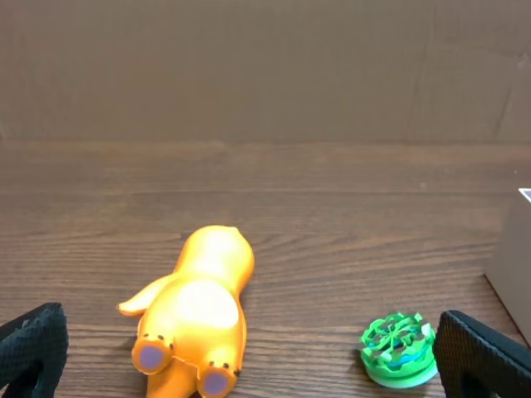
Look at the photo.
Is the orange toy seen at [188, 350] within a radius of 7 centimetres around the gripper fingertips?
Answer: No
